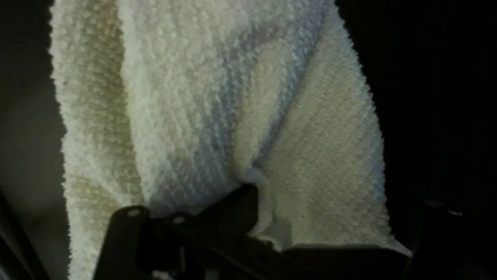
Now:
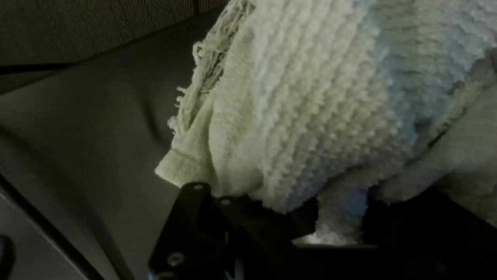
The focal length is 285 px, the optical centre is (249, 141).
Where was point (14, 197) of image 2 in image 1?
out of view
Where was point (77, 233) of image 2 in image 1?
out of view
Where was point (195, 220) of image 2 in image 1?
on the gripper
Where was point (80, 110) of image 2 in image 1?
out of view
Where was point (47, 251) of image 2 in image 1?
out of view
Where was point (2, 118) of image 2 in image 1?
out of view
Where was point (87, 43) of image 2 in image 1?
out of view
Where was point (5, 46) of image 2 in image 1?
out of view
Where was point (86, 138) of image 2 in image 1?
out of view
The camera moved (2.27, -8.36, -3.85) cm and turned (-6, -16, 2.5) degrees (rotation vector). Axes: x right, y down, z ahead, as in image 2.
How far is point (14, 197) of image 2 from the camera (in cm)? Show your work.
In image 1: out of view, so can't triangulate
Depth by eye: about 19.9 cm
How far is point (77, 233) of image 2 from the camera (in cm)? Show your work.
In image 1: out of view, so can't triangulate
Depth by eye: about 21.2 cm
